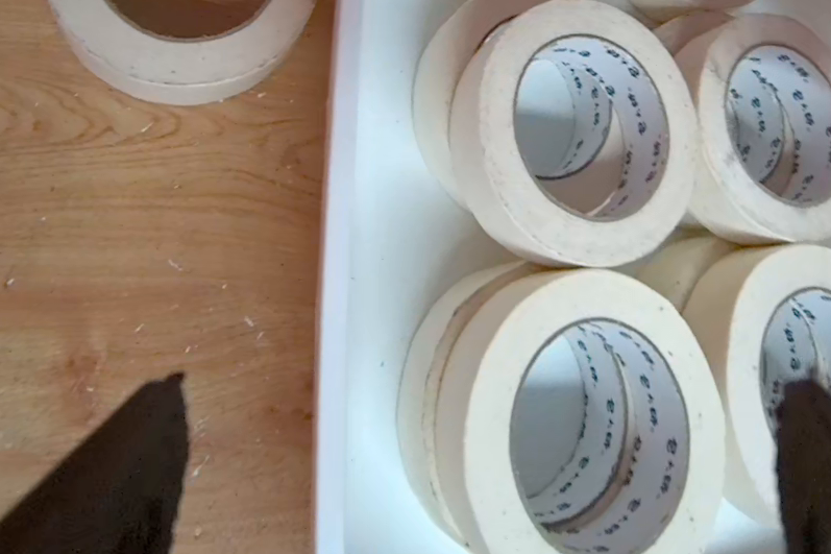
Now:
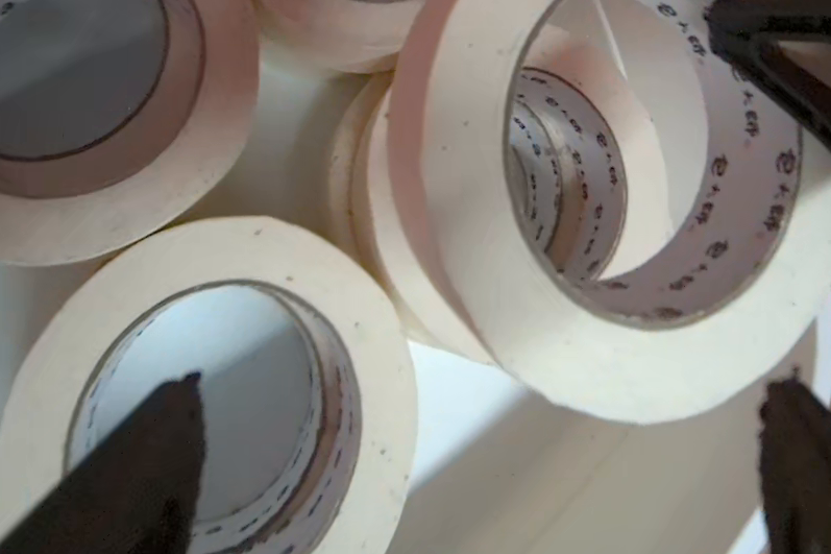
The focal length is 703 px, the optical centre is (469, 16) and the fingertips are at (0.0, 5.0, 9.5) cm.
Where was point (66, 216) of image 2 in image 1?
[566, 225]
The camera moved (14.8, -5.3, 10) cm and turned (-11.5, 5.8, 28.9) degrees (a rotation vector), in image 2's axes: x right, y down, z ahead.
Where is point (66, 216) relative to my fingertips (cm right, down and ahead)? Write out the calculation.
In image 1: (566, 225)
Lens distortion: small
Corrected for the turn = (566, 225) rotated by (11.5, -5.8, -28.9) degrees = (546, 30)
Disparity in x = 546 - 66 = 480 px
Pixels from centre = 546 - 469 = 77 px
Depth = (focal length × move right - pixels from centre × move ahead) / disparity = (703 × 14.8 - 77 × 10) / 480 = (10404.4 - 770) / 480 = 9634.4 / 480 = 20.1 cm
Right of the camera ≈ -11.6 cm
Down from the camera ≈ 5.4 cm
Offset = (right, down, depth) - fingertips = (-11.6, 5.4, 20.1) - (0.0, 5.0, 9.5) = (-11.6, 0.4, 10.6) cm
Between the fingers? no
